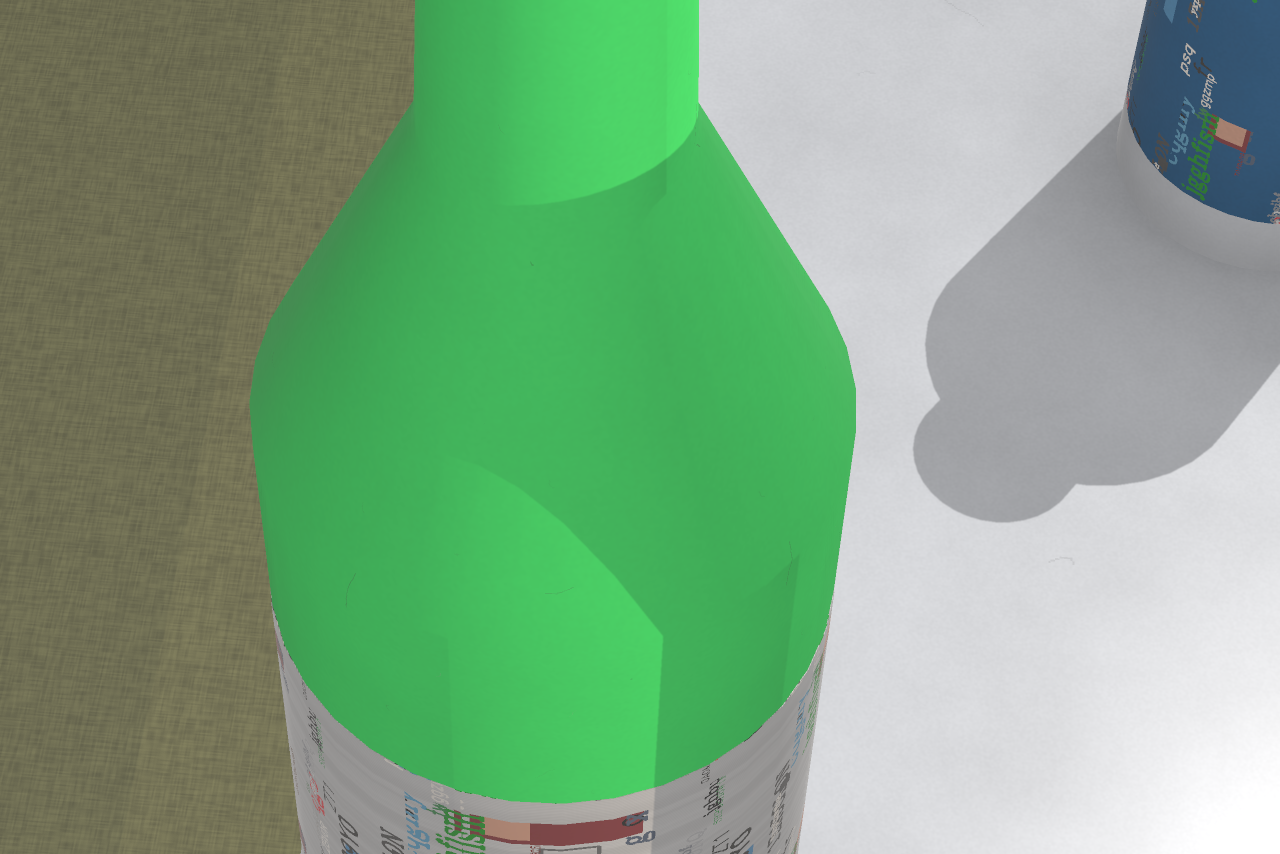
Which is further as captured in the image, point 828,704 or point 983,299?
point 983,299

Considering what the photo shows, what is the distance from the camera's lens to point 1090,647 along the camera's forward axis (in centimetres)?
59.4

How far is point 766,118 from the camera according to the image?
2.201ft

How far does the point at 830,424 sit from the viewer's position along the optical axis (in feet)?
1.257

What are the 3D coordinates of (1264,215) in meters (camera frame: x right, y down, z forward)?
(0.126, -0.043, 0.635)

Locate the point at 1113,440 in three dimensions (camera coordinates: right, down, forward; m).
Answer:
(0.094, 0.003, 0.623)

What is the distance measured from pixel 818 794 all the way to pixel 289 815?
103.9cm

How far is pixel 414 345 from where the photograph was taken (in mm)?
356

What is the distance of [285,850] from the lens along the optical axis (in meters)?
1.571

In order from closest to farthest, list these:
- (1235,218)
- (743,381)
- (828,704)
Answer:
(743,381) < (828,704) < (1235,218)

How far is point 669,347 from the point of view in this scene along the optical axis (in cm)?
35.4

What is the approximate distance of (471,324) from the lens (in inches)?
13.80

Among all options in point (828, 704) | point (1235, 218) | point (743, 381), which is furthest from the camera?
point (1235, 218)

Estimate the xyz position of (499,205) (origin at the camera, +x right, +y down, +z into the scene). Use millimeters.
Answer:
(-15, -24, 341)

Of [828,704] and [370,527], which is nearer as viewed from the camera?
[370,527]

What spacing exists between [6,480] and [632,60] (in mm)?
1418

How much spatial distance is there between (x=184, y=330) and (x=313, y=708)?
1.372 metres

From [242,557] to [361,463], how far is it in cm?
132.1

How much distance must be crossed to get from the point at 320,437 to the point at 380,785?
5.9 centimetres

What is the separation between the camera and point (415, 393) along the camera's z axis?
14.10 inches

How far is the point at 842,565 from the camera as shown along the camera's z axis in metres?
0.603

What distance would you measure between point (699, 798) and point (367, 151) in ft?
4.796
